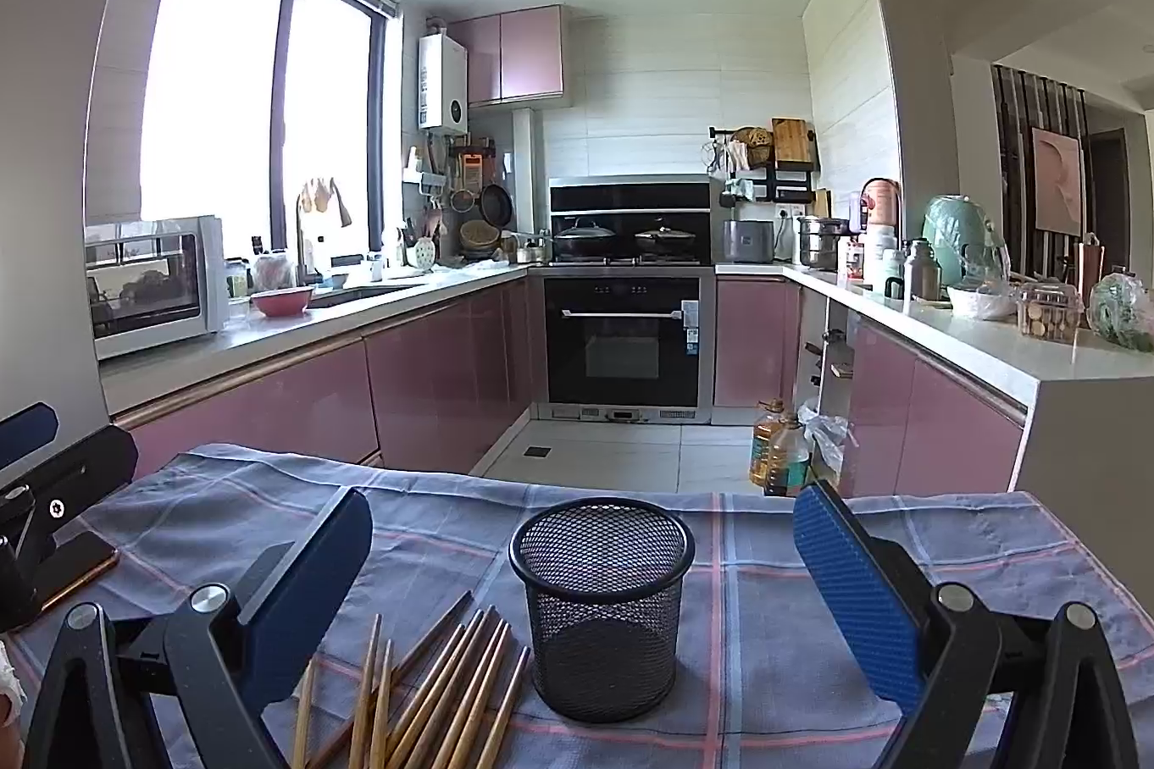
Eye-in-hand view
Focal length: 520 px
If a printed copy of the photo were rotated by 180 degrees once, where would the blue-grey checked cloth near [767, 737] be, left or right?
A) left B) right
A)
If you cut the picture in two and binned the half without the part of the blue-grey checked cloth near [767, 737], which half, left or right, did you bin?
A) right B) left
B)
